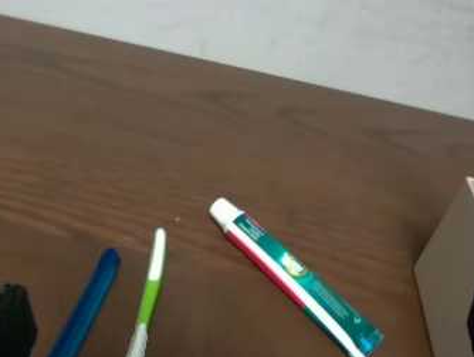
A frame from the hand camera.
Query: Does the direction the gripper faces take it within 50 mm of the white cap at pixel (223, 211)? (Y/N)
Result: N
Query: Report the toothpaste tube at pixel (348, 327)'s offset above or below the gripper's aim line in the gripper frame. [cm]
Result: Down by 15.8 cm
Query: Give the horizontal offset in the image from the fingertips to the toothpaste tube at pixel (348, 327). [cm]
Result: Right by 6.8 cm
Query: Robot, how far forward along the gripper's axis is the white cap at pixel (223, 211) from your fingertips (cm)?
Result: 21.4 cm
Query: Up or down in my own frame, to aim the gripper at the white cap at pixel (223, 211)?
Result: Down
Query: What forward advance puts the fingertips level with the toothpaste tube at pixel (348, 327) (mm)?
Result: 136 mm
